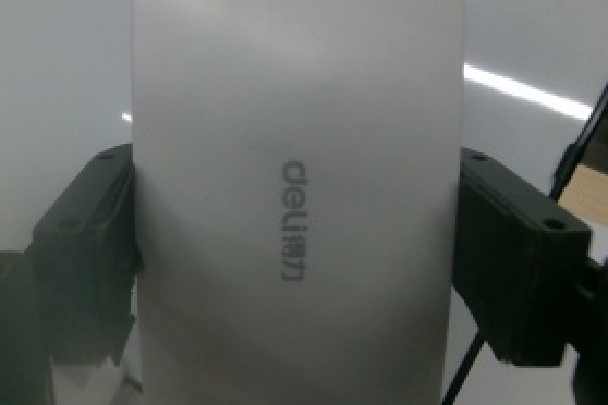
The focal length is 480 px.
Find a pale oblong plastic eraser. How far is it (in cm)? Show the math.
Pixel: (297, 68)
Endpoints: (136, 145), (458, 145)
Size in pixels = 458 - 136 = 322 px
Physical size: about 5.8 cm
Distance from the camera = focal length * physical size / size in pixels = 480 * 5.8 / 322 = 8.6 cm
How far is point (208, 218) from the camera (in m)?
0.086
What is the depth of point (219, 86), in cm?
8.3
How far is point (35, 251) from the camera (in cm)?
6.8
